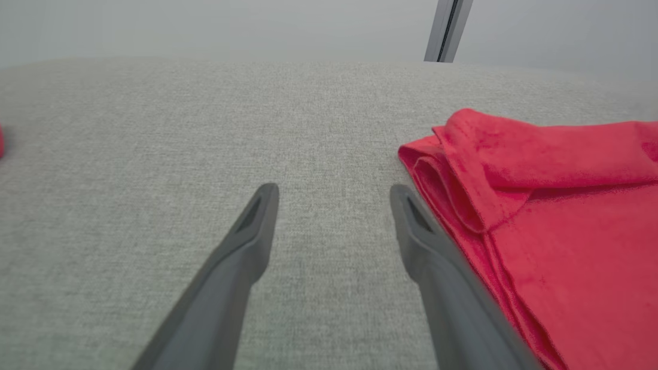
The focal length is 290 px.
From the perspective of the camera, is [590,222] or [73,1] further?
[73,1]

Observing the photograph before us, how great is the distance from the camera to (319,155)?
17.4cm

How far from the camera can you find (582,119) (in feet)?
0.667

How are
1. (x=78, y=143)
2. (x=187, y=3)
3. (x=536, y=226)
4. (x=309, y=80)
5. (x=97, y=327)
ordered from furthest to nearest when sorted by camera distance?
1. (x=187, y=3)
2. (x=309, y=80)
3. (x=78, y=143)
4. (x=536, y=226)
5. (x=97, y=327)

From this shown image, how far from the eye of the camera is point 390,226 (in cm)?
13.8

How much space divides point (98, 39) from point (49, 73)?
420mm

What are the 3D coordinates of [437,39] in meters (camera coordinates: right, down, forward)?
(0.220, -0.295, 0.565)

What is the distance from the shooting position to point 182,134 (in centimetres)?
19.2

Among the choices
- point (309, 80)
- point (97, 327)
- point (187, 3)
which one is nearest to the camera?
point (97, 327)

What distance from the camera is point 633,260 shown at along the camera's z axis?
0.123m

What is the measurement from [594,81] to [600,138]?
17.7cm

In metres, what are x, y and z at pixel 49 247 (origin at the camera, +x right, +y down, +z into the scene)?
(-0.125, 0.028, 0.131)

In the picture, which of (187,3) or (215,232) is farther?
(187,3)

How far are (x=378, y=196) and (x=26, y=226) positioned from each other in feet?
0.559

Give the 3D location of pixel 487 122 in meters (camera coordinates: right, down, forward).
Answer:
(0.082, -0.032, 0.145)

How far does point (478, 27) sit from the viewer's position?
546 millimetres

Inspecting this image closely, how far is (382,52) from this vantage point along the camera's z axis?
58.3cm

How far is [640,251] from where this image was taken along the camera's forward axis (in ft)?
0.414

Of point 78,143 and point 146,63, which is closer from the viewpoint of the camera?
point 78,143

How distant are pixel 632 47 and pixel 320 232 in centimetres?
82.1

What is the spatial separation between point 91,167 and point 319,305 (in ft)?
0.502

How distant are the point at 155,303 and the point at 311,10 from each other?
564 millimetres

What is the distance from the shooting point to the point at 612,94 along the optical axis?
0.791 ft
